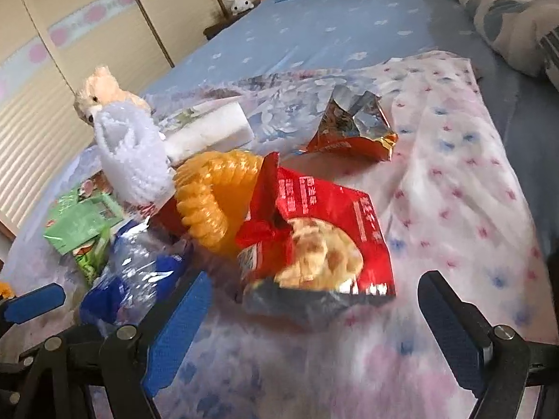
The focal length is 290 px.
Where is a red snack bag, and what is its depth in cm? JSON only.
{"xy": [315, 255], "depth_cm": 12.1}
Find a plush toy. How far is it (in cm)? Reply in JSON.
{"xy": [99, 90], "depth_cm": 46.8}
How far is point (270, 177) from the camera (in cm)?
14.4
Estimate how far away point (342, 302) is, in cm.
11.6
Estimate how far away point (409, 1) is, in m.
0.83
